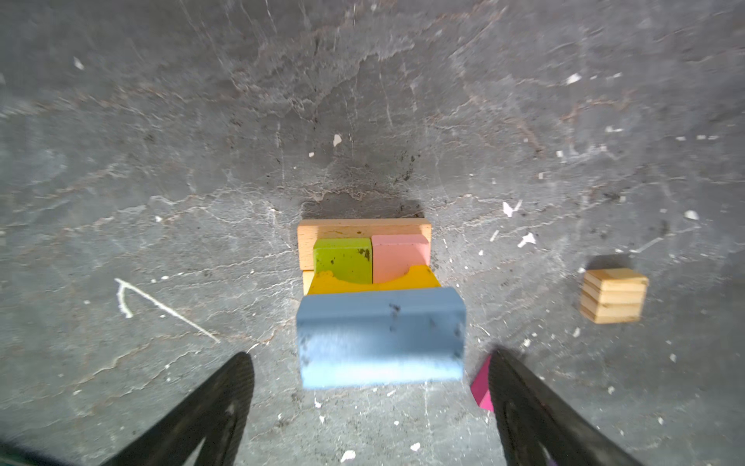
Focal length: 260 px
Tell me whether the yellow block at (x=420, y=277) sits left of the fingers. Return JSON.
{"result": false}
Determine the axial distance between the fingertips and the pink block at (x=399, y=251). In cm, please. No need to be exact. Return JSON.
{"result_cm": 5}
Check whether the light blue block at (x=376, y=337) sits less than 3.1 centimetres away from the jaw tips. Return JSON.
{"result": true}
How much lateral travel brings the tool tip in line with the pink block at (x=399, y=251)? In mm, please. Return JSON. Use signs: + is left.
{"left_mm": -15}
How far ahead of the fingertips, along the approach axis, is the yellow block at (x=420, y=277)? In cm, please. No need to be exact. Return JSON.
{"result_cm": 3}
